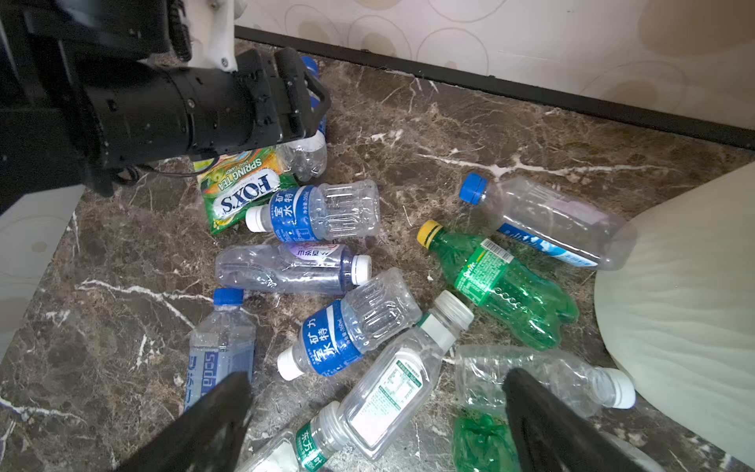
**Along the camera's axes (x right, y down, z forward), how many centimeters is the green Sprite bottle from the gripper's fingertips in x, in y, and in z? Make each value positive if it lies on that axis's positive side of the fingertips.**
(11.8, -0.4, 15.3)

